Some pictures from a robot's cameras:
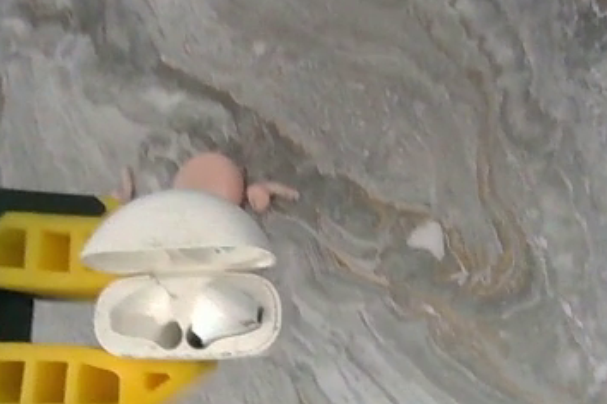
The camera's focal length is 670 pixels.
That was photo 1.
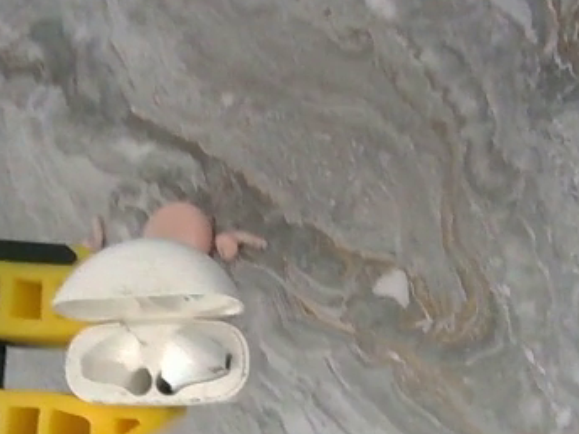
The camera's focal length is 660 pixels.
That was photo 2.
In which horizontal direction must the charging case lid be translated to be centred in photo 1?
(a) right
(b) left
a
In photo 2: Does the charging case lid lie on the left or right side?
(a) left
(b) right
a
